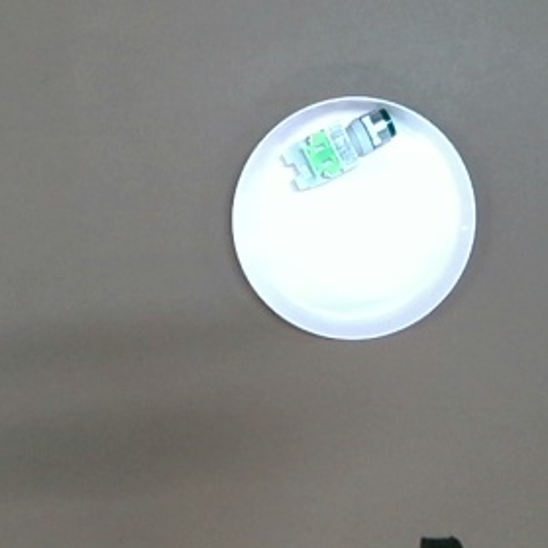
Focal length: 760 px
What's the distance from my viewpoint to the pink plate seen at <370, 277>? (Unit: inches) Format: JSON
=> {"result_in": 23.5}
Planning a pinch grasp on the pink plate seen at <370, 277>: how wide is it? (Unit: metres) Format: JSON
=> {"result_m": 0.185}
